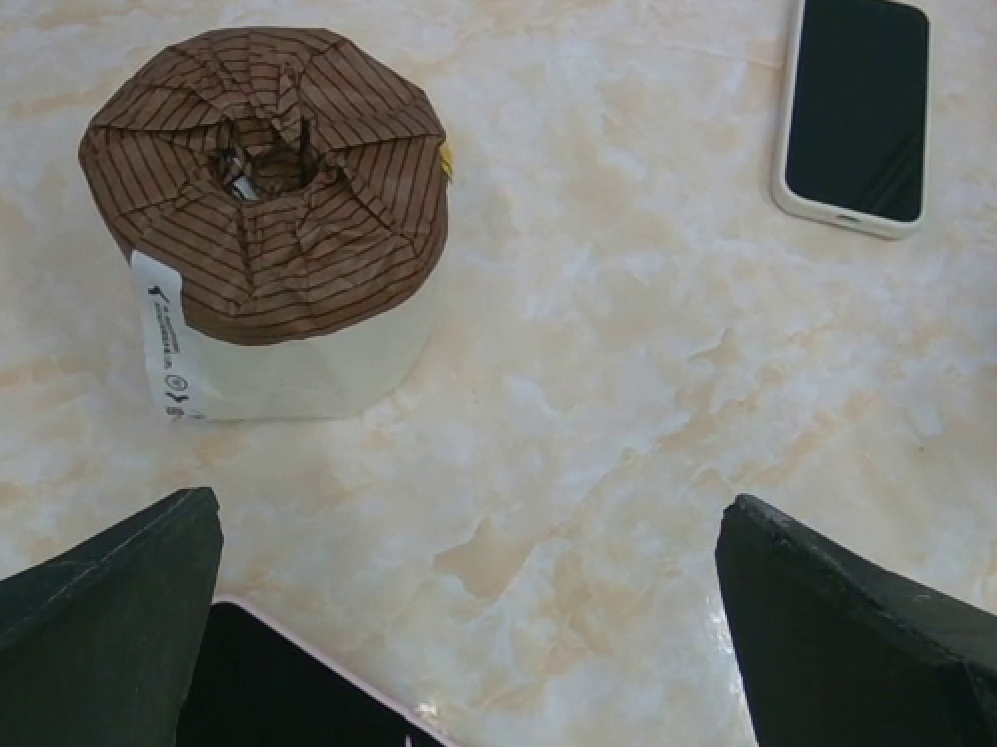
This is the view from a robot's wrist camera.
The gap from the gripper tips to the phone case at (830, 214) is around 34.9 cm.
